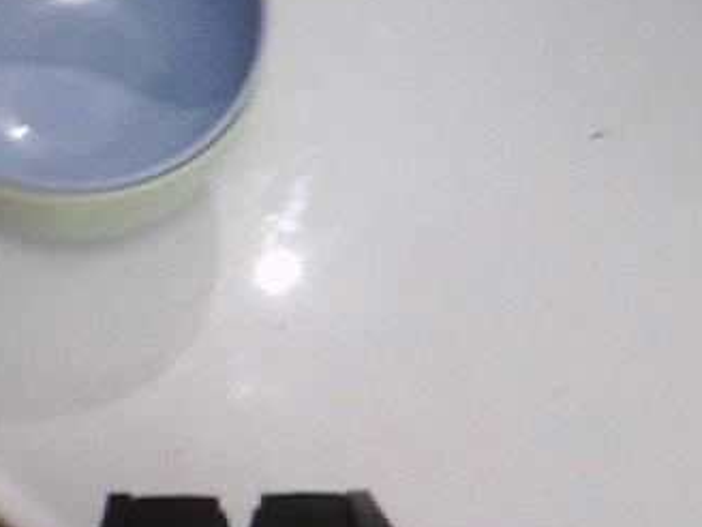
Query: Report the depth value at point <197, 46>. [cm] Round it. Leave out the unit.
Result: 40
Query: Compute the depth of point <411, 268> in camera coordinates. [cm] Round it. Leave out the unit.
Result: 41
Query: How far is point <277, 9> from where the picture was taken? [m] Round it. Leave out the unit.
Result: 0.48
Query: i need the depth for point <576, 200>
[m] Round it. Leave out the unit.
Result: 0.45
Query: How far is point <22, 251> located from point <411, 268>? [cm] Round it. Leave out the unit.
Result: 15
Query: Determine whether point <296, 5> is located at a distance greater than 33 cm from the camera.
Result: yep
